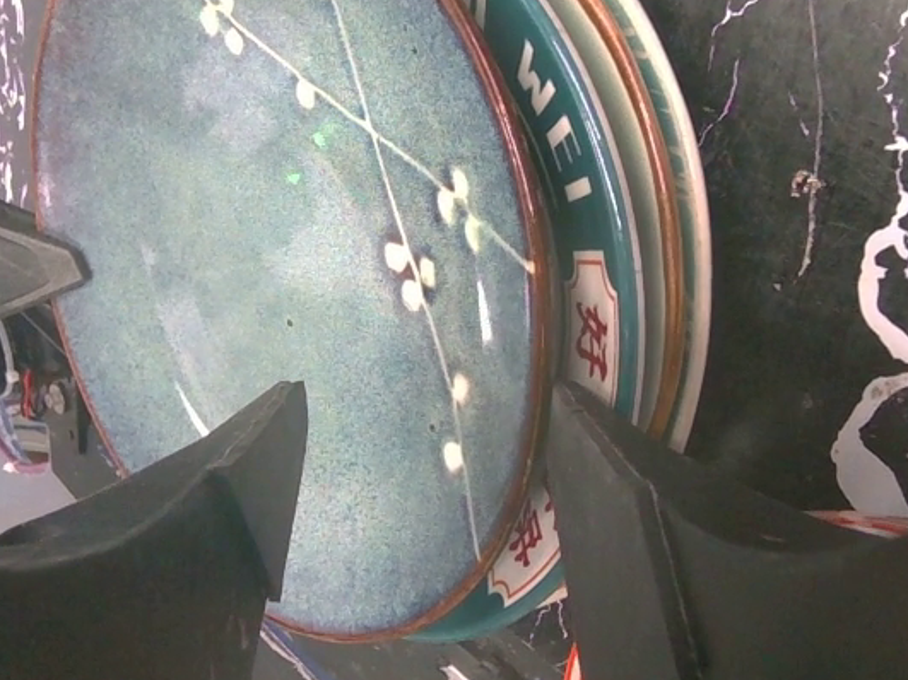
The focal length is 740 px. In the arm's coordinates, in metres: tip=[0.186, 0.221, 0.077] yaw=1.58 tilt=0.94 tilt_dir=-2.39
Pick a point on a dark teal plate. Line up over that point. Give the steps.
Dark teal plate: pixel (255, 214)
Spot straight below the gripper: (454, 365)
Offset right in the picture ≈ -0.084 m
Offset up in the picture ≈ 0.026 m
Picture right, in the arm's axes = (cos(yaw), sin(yaw)) = (cos(1.58), sin(1.58)) = (-0.009, 1.000)
Picture up, in the arm's axes = (-sin(yaw), cos(yaw)) = (-1.000, -0.009)
Move = offset right × picture right + offset up × picture up = -0.084 × (-0.009, 1.000) + 0.026 × (-1.000, -0.009) = (-0.025, -0.084) m
Target = tip + move = (0.186, 0.221) + (-0.025, -0.084) = (0.161, 0.137) m
Distance to move = √((-0.025)² + (-0.084)²) = 0.088 m
Already lined up (within 0.02 m)? 0.088 ≥ 0.02, so no
